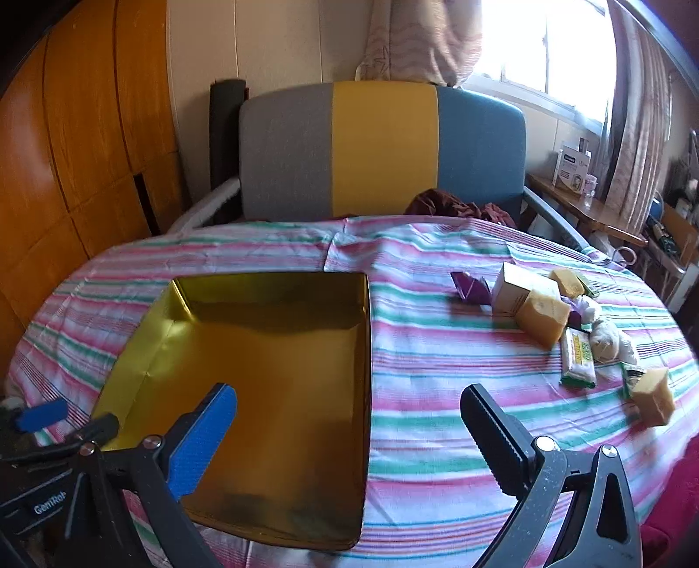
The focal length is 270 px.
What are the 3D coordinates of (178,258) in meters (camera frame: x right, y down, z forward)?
(-0.351, -0.098, 0.471)

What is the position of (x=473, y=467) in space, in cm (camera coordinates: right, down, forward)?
(11.2, 14.5, 18.9)

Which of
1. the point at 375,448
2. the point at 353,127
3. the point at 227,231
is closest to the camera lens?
the point at 375,448

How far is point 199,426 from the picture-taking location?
7.5cm

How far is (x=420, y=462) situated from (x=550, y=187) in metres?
1.26

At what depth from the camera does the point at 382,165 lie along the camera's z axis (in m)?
0.86

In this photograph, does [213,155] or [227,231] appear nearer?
[227,231]

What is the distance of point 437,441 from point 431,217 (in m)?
0.47

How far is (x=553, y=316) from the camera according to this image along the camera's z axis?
26.3 cm

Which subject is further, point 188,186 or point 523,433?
point 188,186

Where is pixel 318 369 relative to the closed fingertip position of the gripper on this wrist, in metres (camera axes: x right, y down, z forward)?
(-0.032, 0.031, 0.147)

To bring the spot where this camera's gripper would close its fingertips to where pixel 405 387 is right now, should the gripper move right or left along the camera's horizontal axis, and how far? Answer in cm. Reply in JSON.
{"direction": "right", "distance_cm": 5.6}

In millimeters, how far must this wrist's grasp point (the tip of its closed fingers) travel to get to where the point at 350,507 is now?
134

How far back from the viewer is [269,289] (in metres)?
0.33

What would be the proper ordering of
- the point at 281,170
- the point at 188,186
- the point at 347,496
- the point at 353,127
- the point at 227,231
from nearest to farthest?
the point at 347,496 → the point at 227,231 → the point at 353,127 → the point at 281,170 → the point at 188,186

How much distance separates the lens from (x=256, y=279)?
327mm

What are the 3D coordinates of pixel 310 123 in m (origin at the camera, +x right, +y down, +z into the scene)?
(-0.136, -0.660, 0.808)

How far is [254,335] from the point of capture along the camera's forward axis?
313 mm

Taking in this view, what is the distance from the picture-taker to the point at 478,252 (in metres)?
0.45

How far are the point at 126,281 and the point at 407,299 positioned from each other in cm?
56.7

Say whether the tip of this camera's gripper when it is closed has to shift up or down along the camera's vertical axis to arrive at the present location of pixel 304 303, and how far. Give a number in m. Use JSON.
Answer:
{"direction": "up", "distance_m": 0.039}

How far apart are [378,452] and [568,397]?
9.49 inches

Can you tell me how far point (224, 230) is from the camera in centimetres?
52.0

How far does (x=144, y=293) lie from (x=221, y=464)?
0.37m

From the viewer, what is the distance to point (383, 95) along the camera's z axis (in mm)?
737

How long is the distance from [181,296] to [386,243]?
1.085 ft

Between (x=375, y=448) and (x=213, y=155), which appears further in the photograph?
(x=213, y=155)
